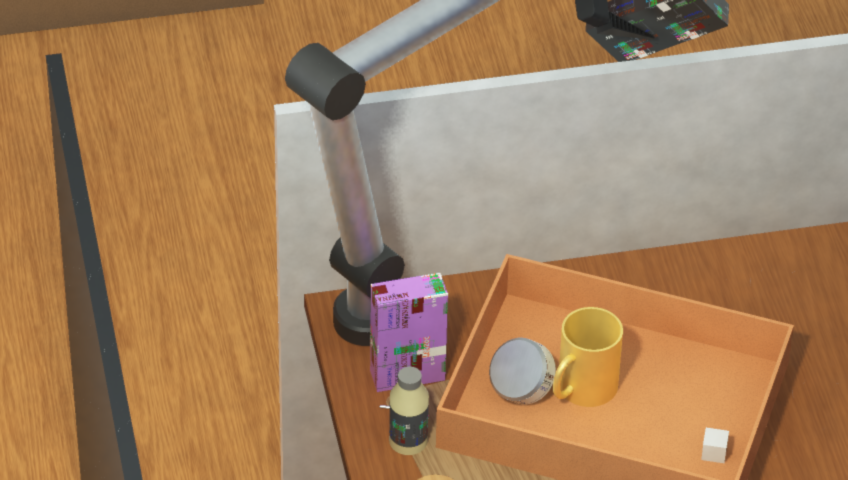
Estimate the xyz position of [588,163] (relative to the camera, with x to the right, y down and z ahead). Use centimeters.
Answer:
(23.2, -10.8, 474.2)

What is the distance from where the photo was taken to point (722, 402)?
4.463 metres

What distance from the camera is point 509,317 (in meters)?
4.566

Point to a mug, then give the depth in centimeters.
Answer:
(589, 357), 438.6 centimeters

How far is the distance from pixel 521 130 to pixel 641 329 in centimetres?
33.6

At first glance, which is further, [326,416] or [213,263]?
[213,263]

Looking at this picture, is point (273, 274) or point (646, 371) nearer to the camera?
point (646, 371)

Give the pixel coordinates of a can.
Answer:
[522, 371]

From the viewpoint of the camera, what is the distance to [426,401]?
4339mm

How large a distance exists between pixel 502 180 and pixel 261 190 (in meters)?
1.157

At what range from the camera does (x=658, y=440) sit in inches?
173.75

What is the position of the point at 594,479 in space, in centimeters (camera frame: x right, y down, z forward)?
(22.0, 30.9, 434.2)

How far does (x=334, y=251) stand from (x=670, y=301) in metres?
0.456

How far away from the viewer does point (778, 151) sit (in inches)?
189.09

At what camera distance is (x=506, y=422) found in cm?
443.1

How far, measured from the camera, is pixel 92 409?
4208mm

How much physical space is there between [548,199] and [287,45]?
1.408 meters

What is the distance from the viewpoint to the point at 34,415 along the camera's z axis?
5.442 metres

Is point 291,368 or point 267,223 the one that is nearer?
point 291,368
